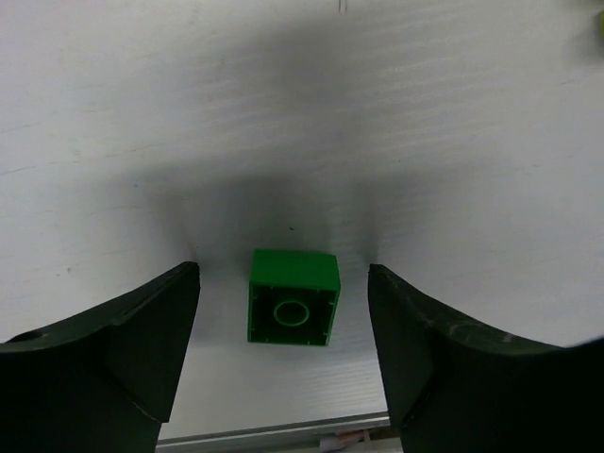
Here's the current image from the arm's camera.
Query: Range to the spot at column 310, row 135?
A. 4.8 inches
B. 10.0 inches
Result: A.
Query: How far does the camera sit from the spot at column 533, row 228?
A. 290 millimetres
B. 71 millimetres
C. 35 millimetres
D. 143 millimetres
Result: D.
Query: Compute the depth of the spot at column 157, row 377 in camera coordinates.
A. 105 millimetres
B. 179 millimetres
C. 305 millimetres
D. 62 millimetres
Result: A.
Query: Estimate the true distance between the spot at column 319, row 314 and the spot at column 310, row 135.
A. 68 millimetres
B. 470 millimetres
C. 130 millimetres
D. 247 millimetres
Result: A.
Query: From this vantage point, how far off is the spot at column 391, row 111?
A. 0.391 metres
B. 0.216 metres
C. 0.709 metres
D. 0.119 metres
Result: D.
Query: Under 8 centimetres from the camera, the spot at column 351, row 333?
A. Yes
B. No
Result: B.
